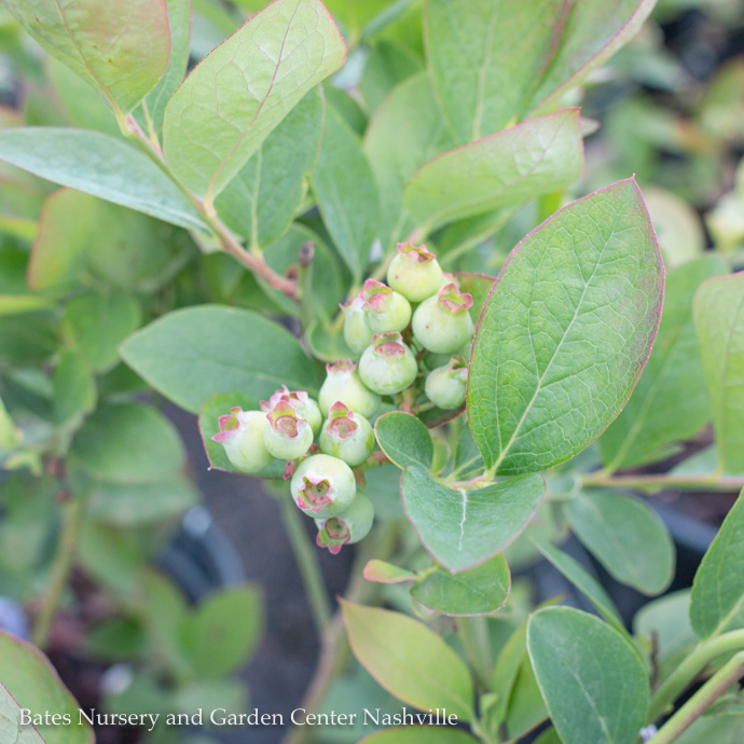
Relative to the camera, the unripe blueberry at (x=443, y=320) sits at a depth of 0.162m.
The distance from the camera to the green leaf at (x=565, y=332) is 0.155m.
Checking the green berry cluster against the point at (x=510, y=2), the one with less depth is the green berry cluster.
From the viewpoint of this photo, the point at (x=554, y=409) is 0.159m away.
